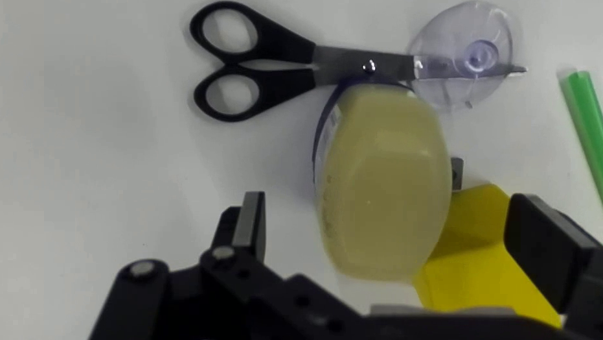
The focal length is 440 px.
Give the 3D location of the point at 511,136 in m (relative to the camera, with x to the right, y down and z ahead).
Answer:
(0.099, -0.016, 0.209)

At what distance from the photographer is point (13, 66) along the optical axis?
0.194 meters

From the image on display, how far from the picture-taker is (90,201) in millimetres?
218

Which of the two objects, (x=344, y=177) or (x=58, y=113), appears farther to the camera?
(x=58, y=113)

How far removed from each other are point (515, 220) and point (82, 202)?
0.192 meters

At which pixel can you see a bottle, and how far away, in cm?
(385, 179), 14.4 cm

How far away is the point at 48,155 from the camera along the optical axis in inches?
8.22

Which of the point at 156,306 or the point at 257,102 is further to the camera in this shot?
the point at 257,102

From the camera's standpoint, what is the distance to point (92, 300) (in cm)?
23.9

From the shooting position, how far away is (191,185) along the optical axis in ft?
0.706

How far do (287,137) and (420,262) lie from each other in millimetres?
84

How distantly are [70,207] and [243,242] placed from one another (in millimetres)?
138

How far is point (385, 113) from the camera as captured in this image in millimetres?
150

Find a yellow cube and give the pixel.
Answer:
[477, 270]

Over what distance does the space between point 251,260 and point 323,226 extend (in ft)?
0.152

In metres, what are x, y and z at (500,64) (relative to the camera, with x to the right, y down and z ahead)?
(0.089, -0.047, 0.196)

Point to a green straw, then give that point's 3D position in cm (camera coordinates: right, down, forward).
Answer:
[600,146], at (13.9, -1.1, 20.7)

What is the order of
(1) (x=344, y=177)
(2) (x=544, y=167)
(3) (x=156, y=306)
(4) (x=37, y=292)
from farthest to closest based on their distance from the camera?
(4) (x=37, y=292) > (2) (x=544, y=167) > (1) (x=344, y=177) > (3) (x=156, y=306)

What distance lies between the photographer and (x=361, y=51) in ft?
0.629

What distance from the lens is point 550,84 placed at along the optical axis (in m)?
0.200

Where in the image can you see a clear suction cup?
[478,56]
